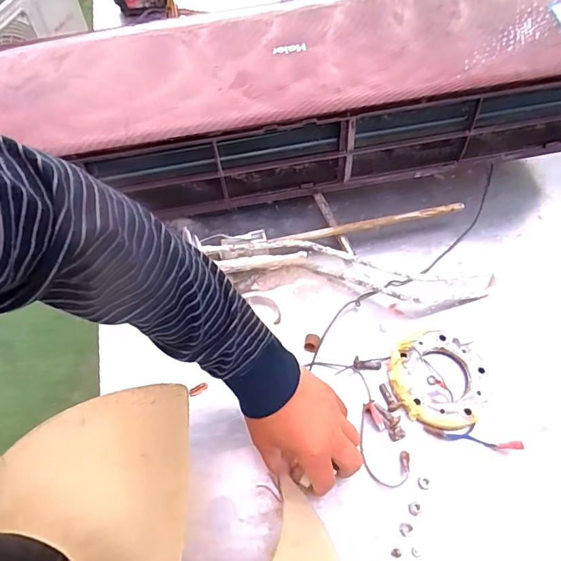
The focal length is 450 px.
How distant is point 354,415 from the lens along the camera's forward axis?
534mm

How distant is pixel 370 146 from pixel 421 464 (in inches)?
16.54

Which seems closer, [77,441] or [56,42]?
[77,441]

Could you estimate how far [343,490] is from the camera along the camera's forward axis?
1.649 feet

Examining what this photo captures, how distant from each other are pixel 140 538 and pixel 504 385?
0.447 meters

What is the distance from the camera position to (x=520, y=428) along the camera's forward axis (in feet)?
1.774

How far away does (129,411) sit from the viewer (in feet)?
1.341

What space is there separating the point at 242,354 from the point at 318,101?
0.356 meters

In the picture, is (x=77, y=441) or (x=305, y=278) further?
(x=305, y=278)

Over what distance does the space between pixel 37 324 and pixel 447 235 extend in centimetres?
133.0

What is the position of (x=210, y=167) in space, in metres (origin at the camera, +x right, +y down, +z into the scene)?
(-0.096, -0.156, 0.623)

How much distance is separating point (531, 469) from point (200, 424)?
38.8cm

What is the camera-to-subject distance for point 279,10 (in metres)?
0.685

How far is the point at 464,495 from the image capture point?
1.676 feet

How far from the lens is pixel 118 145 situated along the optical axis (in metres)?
0.565

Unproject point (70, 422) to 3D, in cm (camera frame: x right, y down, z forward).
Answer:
(-19.9, 13.5, 42.9)

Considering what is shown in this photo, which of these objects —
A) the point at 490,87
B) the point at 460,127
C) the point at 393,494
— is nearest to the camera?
the point at 393,494

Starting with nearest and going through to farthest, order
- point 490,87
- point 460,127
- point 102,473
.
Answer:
point 102,473
point 490,87
point 460,127

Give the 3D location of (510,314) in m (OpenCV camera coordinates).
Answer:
(0.324, 0.048, 0.638)

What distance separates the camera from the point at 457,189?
71.9 cm

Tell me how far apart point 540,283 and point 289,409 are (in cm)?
46.7

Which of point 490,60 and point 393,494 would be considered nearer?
point 393,494

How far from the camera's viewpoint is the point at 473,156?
686 millimetres
